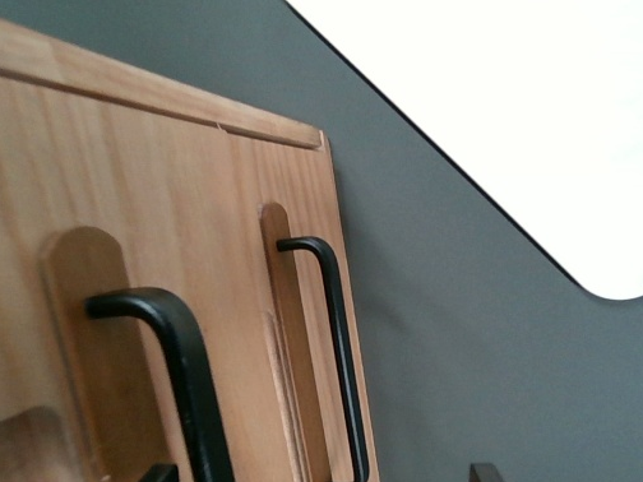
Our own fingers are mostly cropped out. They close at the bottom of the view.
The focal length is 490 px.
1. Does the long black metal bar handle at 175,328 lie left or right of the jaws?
For the long black metal bar handle at 175,328, it's left.
